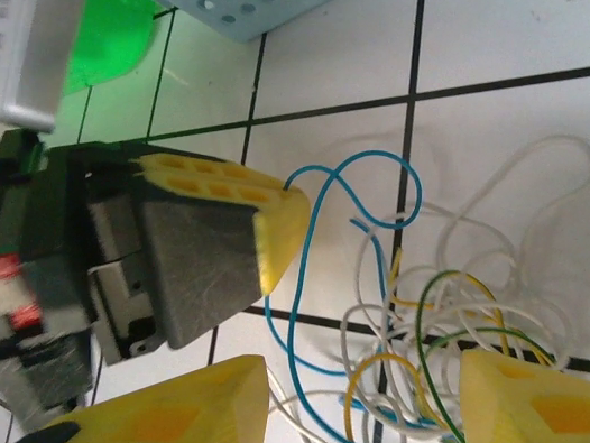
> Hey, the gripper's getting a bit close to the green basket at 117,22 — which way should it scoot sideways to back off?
Right
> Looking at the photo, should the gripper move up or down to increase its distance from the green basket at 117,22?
Down
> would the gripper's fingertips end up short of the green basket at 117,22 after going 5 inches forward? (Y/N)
Y
